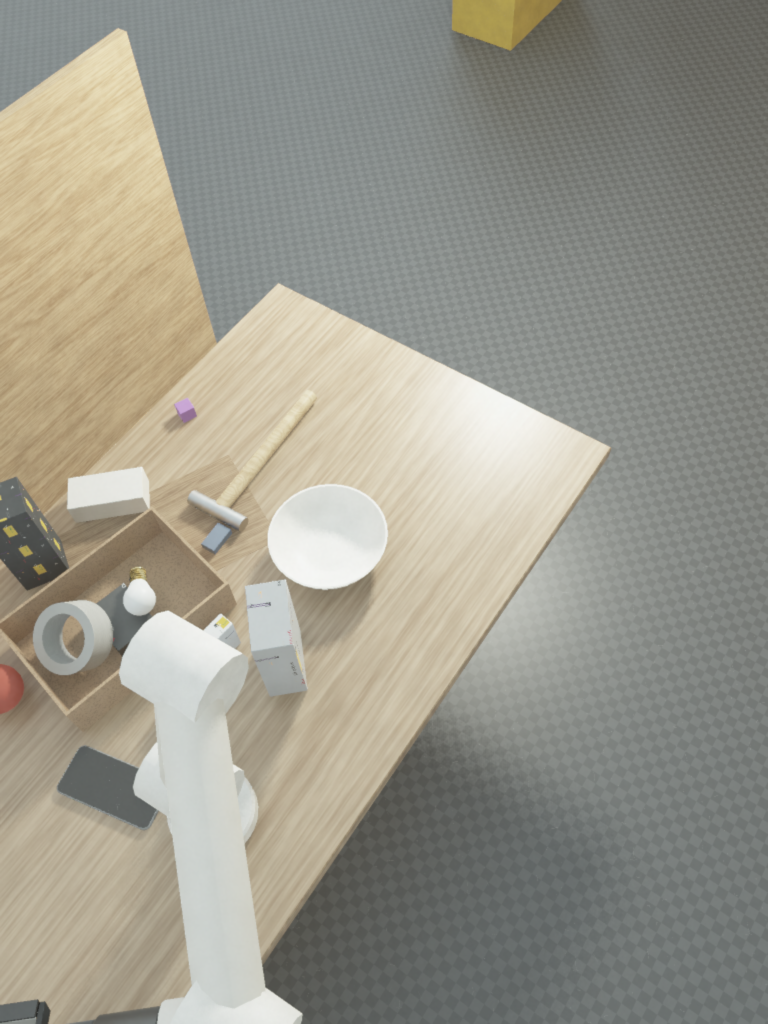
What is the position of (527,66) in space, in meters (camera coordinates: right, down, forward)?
(0.512, -1.589, 3.227)

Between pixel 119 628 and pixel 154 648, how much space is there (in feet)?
1.594

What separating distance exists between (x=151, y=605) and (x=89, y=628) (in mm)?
98

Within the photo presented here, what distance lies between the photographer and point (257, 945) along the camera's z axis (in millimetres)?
930

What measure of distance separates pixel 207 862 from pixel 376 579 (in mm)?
634

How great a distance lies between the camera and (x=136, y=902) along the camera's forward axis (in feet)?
4.049

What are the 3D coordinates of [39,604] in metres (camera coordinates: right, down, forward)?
(-0.541, 0.145, 1.420)

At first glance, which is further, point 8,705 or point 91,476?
point 91,476

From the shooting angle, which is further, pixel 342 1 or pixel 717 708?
pixel 342 1

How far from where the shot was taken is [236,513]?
1.526 meters

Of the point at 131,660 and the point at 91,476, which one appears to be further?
the point at 91,476

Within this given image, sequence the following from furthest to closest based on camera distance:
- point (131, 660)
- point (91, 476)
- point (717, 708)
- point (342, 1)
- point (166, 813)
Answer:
point (342, 1) → point (717, 708) → point (91, 476) → point (166, 813) → point (131, 660)

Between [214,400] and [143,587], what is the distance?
438mm

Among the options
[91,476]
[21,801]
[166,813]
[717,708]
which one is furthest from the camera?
[717,708]

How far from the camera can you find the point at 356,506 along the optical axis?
1.518 metres

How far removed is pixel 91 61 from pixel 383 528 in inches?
36.61

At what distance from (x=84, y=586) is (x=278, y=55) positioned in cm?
258.0

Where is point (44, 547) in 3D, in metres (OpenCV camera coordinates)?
(-0.533, 0.056, 1.421)

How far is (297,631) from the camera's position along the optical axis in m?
1.365

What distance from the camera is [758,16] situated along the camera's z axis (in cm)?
333.0

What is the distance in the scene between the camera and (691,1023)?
167.1 cm

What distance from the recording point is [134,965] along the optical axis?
1.193 meters

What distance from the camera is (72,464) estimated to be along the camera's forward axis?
198.8 centimetres
